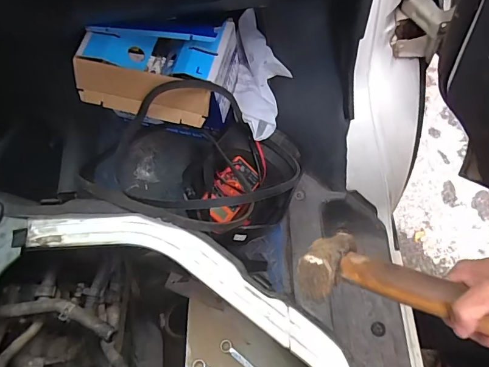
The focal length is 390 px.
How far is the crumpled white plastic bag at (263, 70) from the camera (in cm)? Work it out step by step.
Edge pixels: (253, 10), (246, 123)
True size ≈ 22.6 cm
Size in the image = √((253 − 246)² + (123 − 10)²) = 113 px
Distance = focal length × true size ÷ size in the image = 390 × 22.6 ÷ 113 = 78.0 cm
